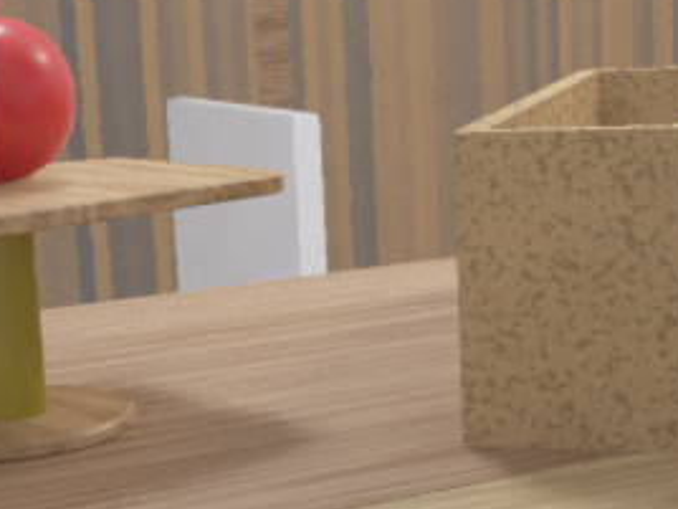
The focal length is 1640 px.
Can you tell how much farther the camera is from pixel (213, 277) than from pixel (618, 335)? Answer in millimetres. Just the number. 1901
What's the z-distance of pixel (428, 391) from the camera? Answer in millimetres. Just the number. 717
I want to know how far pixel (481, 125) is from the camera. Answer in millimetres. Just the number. 636
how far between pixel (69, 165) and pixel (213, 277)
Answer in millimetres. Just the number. 1758
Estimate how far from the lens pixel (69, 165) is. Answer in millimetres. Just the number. 752
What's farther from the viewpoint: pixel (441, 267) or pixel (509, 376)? pixel (441, 267)
